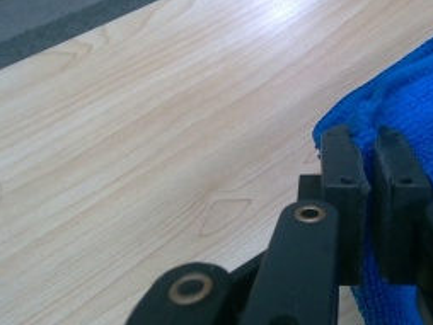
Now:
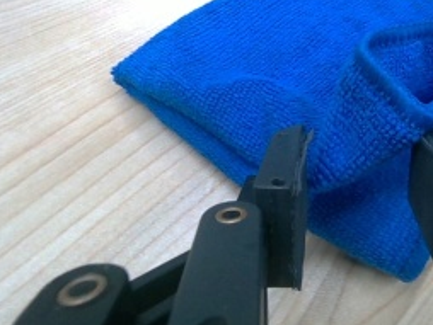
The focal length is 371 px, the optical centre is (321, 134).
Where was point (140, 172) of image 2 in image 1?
out of view
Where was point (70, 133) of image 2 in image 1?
out of view
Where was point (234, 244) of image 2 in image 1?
on the gripper
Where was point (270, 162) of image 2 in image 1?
on the gripper
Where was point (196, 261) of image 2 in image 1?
on the gripper
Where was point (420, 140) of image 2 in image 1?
on the gripper
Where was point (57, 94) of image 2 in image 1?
out of view
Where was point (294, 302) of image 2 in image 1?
out of view
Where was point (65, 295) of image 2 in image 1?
on the gripper
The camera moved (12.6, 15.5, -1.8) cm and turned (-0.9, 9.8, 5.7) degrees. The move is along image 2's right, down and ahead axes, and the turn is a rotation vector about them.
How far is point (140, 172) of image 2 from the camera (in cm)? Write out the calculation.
Same point in image 1: out of view, so can't triangulate
Depth ≈ 14.4 cm
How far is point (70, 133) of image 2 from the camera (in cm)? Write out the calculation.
Same point in image 1: out of view, so can't triangulate
Depth ≈ 15.0 cm
